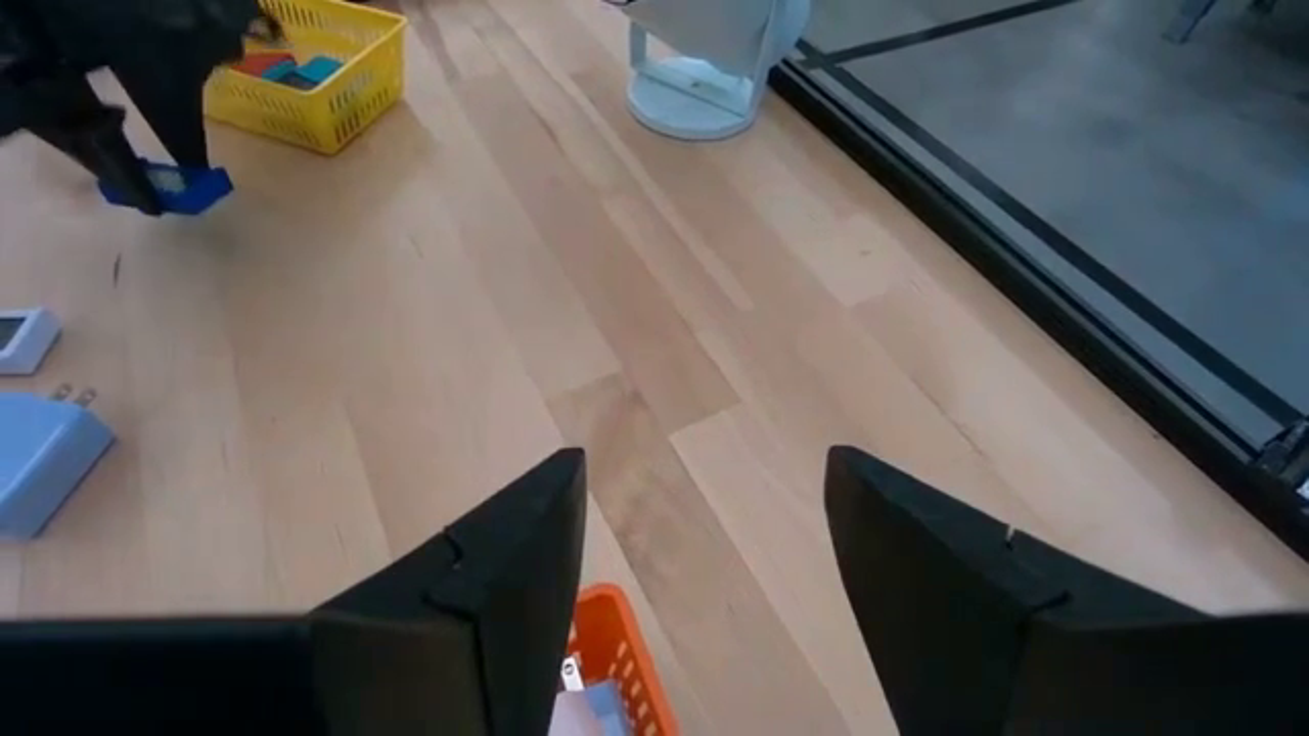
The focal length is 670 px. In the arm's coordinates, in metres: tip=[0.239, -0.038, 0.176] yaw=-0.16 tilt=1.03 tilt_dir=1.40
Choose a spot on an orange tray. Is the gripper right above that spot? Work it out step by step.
Orange tray: pixel (606, 645)
Spot straight below the gripper: (672, 681)
Gap right in the picture ~ -0.024 m
Gap up in the picture ~ 0.016 m
Picture right, in the arm's axes = (cos(yaw), sin(yaw)) = (cos(-0.16), sin(-0.16)) = (0.987, -0.159)
Picture up, in the arm's axes = (-sin(yaw), cos(yaw)) = (0.159, 0.987)
Move = gap right * picture right + gap up * picture up = -0.024 * (0.987, -0.159) + 0.016 * (0.159, 0.987) = (-0.021, 0.020) m
Goal = tip + move = (0.239, -0.038) + (-0.021, 0.020) = (0.218, -0.018) m
Distance to move = sqrt((-0.021)**2 + 0.020**2) = 0.029 m
Lined up (within 0.02 m)? 0.029 >= 0.02, so no
